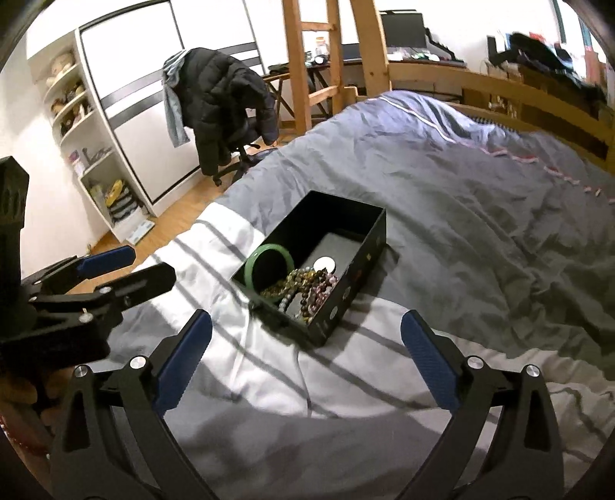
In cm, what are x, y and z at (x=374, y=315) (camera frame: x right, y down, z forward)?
(7.7, 7.7, 26.0)

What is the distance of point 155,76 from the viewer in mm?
1272

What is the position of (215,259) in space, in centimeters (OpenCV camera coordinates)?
(-13.4, 1.5, 32.9)

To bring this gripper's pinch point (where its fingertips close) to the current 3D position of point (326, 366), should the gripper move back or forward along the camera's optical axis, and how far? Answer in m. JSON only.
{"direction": "forward", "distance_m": 0.100}

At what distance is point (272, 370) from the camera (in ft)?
0.79

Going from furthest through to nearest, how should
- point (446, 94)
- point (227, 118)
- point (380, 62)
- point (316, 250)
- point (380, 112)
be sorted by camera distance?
point (446, 94)
point (227, 118)
point (380, 62)
point (380, 112)
point (316, 250)

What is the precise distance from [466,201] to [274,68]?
1952 millimetres

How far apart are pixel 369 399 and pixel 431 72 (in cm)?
93.6

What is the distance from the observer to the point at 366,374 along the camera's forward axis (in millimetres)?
213

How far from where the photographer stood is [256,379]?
0.23 meters

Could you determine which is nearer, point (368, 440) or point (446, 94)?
point (368, 440)

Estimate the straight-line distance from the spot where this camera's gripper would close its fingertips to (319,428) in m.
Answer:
0.09

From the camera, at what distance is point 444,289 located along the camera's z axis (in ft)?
0.85

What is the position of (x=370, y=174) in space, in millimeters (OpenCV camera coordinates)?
(117, -138, 420)

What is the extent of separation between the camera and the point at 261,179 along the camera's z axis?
0.43m

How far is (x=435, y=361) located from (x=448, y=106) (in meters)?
0.72

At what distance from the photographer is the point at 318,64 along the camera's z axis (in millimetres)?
1386

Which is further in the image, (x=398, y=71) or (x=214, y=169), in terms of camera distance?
(x=214, y=169)

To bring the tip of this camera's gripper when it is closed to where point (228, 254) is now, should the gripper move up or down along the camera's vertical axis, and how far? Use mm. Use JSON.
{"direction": "up", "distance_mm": 27}

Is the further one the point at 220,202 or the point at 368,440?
the point at 220,202

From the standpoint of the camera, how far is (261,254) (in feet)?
0.94

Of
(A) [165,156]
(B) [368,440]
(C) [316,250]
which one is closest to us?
(B) [368,440]

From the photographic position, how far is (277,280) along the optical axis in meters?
0.32

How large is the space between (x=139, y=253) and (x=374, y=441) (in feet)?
6.04

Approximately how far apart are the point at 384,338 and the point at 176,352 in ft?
0.71

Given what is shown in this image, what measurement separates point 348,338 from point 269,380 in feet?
0.33

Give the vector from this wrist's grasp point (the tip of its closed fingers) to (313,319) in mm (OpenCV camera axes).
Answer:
(4, 30, 86)
